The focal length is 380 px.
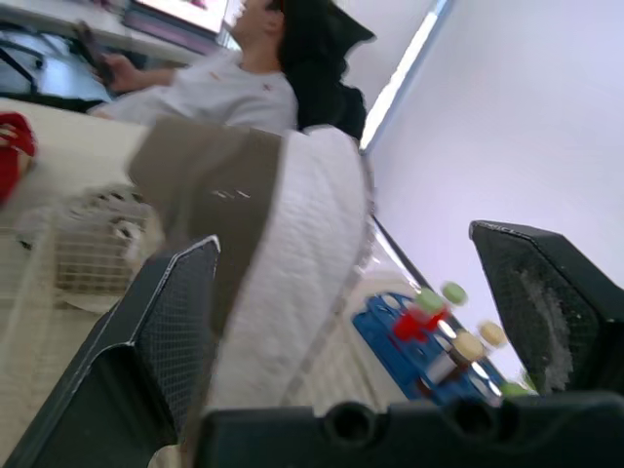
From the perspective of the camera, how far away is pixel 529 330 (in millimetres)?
77

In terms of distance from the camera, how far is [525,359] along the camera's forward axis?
0.260 ft

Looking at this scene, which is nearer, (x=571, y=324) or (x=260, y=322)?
(x=571, y=324)

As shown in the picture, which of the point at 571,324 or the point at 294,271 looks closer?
the point at 571,324

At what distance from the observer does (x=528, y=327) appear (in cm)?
7.8

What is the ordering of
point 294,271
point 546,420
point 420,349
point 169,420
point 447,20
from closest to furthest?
point 546,420, point 169,420, point 294,271, point 420,349, point 447,20

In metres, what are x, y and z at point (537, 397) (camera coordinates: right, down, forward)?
(0.031, 0.022, 0.052)

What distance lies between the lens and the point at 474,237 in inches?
4.09

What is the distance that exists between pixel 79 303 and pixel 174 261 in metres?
0.339

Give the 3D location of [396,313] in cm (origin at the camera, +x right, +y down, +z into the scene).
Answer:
(11.4, 10.7, 51.3)

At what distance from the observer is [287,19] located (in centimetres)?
101.1

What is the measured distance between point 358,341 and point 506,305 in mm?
455

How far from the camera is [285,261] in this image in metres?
0.142

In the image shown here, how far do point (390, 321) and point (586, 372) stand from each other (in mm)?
454

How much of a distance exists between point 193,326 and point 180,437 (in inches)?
0.86

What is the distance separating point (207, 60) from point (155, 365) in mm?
1149

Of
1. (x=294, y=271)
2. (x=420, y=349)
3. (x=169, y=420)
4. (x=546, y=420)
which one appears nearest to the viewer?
(x=546, y=420)

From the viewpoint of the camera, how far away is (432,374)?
0.440 m

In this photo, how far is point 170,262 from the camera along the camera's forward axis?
0.257ft

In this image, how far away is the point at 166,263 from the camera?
79 mm

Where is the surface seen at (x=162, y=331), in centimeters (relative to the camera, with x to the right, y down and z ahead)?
(-2.7, 1.8, 7.0)

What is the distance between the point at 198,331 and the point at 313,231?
0.065m

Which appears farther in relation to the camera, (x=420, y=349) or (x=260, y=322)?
(x=420, y=349)
